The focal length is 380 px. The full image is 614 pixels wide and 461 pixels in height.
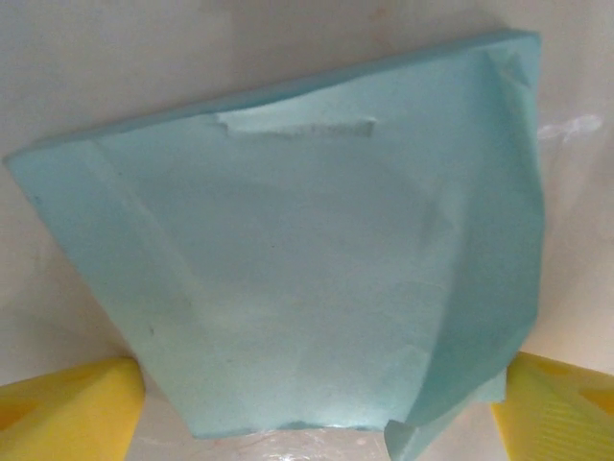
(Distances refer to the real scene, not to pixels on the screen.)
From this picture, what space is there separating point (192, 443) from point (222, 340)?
5.5 cm

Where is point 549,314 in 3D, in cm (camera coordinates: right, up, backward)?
(5.2, -1.8, -8.0)

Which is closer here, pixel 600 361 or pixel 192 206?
pixel 192 206

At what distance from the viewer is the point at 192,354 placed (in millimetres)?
79

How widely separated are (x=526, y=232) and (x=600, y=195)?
0.015 metres

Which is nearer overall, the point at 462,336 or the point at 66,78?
the point at 66,78

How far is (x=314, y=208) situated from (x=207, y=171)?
0.71 inches

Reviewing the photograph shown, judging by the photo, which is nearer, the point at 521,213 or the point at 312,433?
the point at 521,213

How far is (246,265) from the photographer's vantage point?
66 mm

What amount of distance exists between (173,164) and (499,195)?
53mm

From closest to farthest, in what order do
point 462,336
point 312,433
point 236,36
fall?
point 236,36
point 462,336
point 312,433

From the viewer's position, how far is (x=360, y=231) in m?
0.064

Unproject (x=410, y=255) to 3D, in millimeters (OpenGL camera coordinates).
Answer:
(18, -5, -66)

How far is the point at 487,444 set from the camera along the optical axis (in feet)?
0.368

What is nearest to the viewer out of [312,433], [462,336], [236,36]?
[236,36]

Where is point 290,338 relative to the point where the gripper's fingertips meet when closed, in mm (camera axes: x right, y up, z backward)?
(-5, 14, 19)

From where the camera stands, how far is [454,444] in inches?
4.46

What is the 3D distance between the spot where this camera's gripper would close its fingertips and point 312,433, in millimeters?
27

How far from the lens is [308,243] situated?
0.065 metres

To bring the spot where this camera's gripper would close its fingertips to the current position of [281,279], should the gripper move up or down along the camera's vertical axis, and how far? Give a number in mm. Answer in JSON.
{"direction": "up", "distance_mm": 26}

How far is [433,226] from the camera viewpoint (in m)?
0.063

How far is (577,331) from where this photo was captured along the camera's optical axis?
0.085 m

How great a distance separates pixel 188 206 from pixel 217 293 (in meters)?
0.017

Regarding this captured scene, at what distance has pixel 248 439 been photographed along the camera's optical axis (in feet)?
0.356

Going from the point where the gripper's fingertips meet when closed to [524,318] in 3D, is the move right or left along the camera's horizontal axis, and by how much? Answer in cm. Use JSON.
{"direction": "right", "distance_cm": 4.2}

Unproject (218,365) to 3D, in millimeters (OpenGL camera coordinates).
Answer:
(-19, -28, -78)
